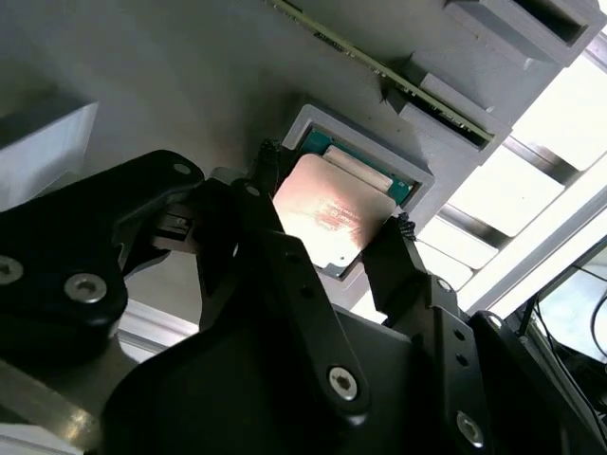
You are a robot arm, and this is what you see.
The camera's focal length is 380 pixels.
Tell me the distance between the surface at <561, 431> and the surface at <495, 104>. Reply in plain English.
Taking depth into account, the surface at <561, 431> and the surface at <495, 104> are 10.8 cm apart.
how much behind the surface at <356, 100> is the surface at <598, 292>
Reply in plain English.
The additional distance from the camera to the surface at <598, 292>, beyond the surface at <356, 100>, is 99.2 cm.
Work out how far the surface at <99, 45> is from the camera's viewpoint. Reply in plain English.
Measured from the camera, the surface at <99, 45> is 13.0 cm away.
